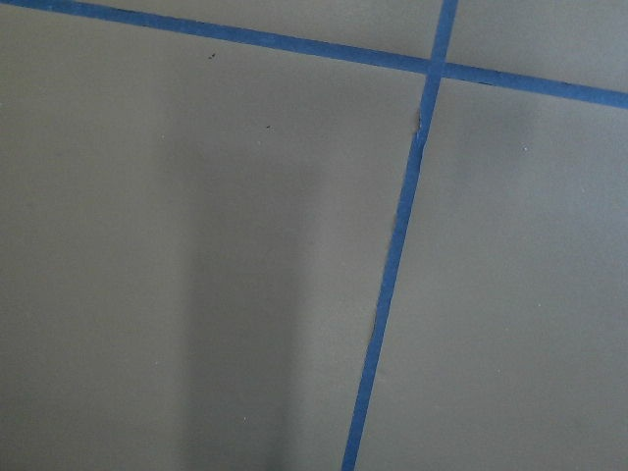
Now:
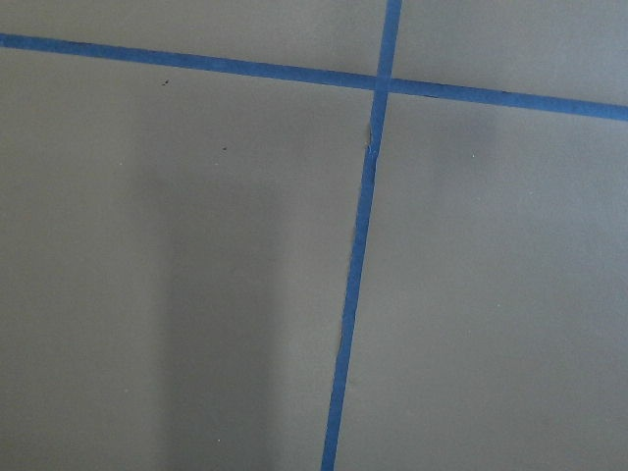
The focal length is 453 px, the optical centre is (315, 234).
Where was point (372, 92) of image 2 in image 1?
[424, 76]
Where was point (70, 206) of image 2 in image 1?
[110, 177]
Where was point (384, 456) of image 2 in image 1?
[408, 448]
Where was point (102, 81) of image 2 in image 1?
[148, 52]
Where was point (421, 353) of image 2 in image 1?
[455, 348]
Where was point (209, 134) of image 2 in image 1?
[253, 112]
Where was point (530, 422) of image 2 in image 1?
[562, 425]
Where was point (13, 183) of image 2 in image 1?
[55, 150]
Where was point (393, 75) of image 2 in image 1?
[448, 59]
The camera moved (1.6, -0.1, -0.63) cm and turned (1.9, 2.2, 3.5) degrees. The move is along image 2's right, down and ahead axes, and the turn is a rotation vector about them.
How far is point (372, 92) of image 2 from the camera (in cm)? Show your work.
Same point in image 1: (424, 76)
Lens distortion: small
Without the rotation = (424, 76) rotated by (-1.9, -2.2, -3.5) degrees = (396, 88)
Parallax in x = 396 - 372 = 24 px
Pixels from centre = 396 - 315 = 81 px
Depth = (focal length * move right - pixels from centre * move ahead) / parallax = (453 * 1.6 - 81 * (-0.63)) / 24 = (724.8 - (-51.03)) / 24 = 775.83 / 24 = 32.3 cm
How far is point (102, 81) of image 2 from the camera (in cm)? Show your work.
Same point in image 1: (148, 52)
Lens distortion: small
Without the rotation = (148, 52) rotated by (-1.9, -2.2, -3.5) degrees = (120, 78)
Parallax in x = 120 - 102 = 18 px
Pixels from centre = 120 - 315 = -195 px
Depth = (focal length * move right - pixels from centre * move ahead) / parallax = (453 * 1.6 - (-195) * (-0.63)) / 18 = (724.8 - 122.85) / 18 = 601.95 / 18 = 33.4 cm
